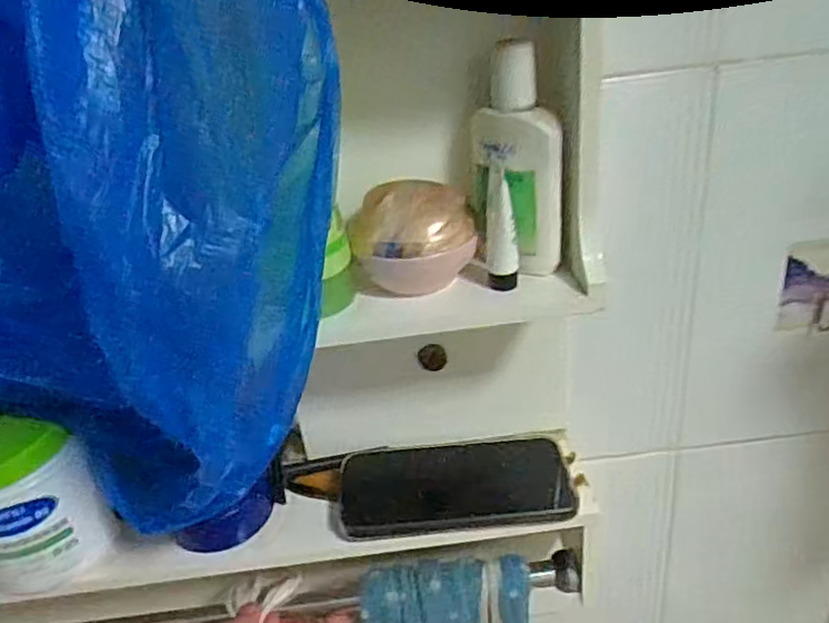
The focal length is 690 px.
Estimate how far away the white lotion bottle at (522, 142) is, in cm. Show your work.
Edge pixels: (522, 39), (522, 272)
Physical span ≈ 12.8 cm
Apparent span = 272 - 39 = 233 px
Depth = focal length × physical span / apparent span = 690 × 12.8 / 233 = 37.9 cm
